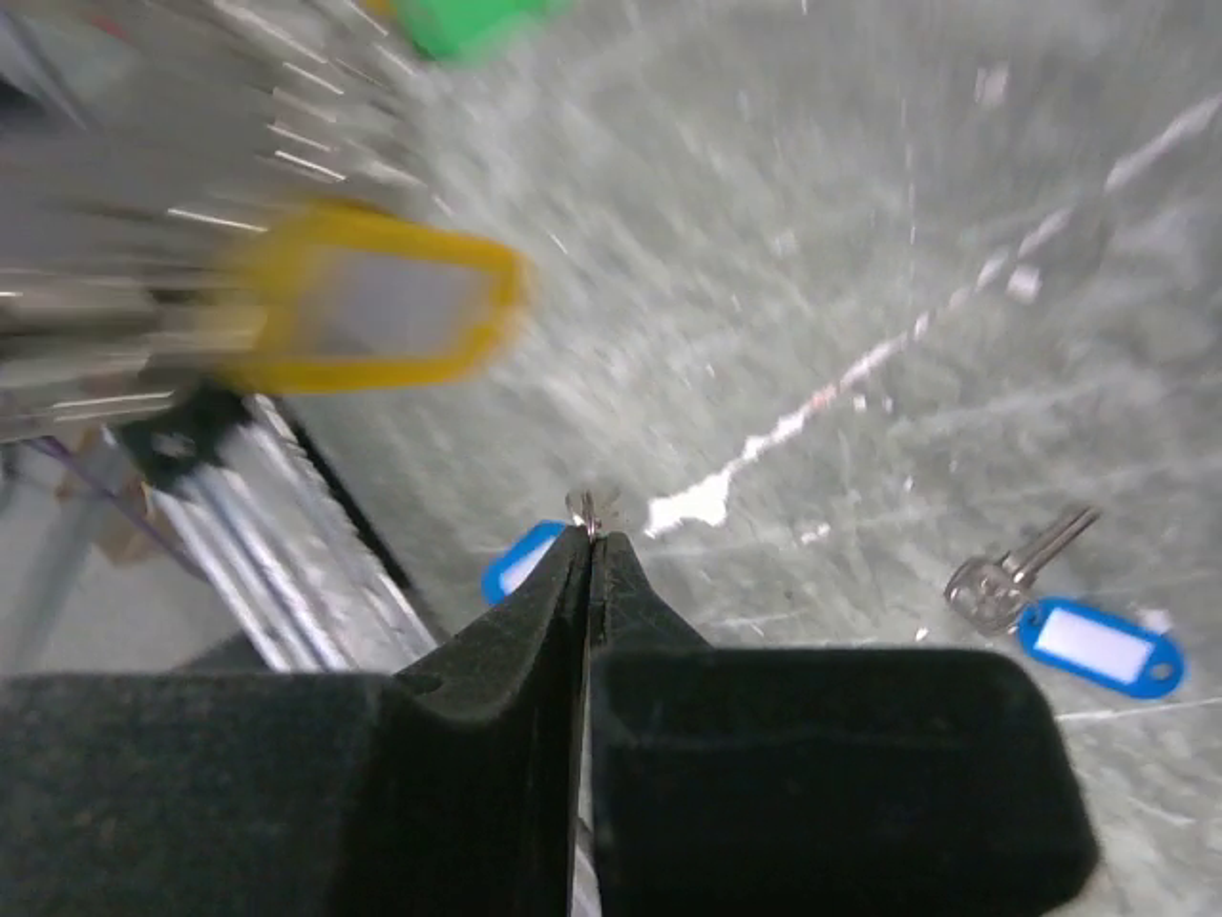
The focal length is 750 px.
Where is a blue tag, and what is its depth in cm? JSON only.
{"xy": [1066, 635], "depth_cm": 23.4}
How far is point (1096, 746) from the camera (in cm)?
24.0
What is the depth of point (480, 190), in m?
0.286
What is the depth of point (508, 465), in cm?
30.1
